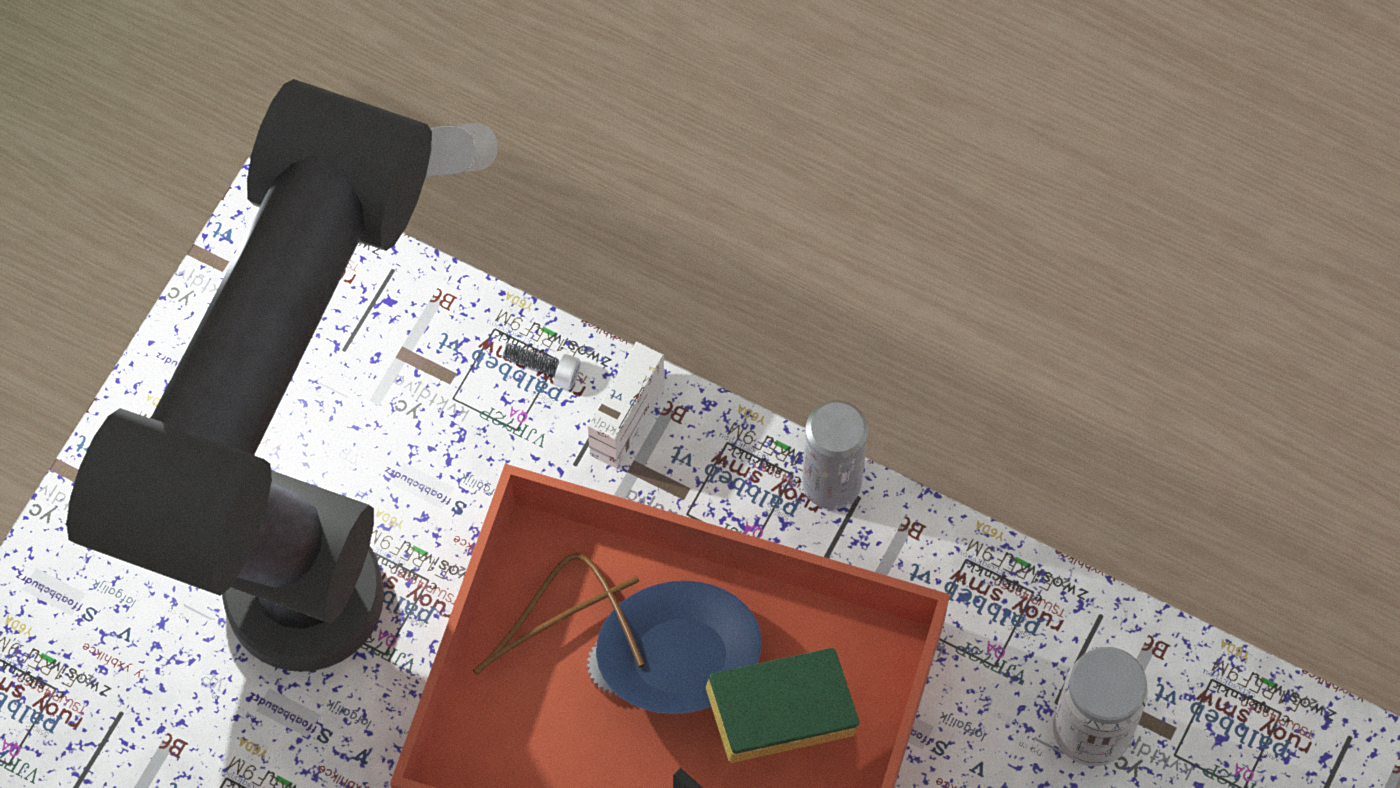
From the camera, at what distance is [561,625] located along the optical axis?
10.015 ft

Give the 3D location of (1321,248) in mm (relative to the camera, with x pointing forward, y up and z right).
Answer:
(4036, 167, 715)

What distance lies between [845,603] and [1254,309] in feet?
3.640

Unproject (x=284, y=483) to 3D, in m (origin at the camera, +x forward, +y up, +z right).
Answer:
(2.911, -0.074, -0.345)

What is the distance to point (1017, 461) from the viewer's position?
3.937 metres

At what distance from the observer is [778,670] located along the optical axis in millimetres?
2956

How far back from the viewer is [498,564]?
10.085 feet

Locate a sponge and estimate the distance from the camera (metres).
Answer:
[782, 705], 2.941 metres

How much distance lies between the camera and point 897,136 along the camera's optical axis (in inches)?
161.05

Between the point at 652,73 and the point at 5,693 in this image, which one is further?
the point at 652,73

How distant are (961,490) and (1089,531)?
0.149 m

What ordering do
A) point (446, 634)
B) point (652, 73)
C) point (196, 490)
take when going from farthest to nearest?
point (652, 73) > point (446, 634) > point (196, 490)

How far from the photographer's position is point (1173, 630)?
3.054 meters

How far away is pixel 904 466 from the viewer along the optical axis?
12.908 ft

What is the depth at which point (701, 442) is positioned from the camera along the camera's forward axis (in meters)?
3.121

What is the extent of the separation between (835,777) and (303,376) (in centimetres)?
60.1

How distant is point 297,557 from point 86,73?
1.458 metres

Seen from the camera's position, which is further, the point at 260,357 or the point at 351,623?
the point at 351,623
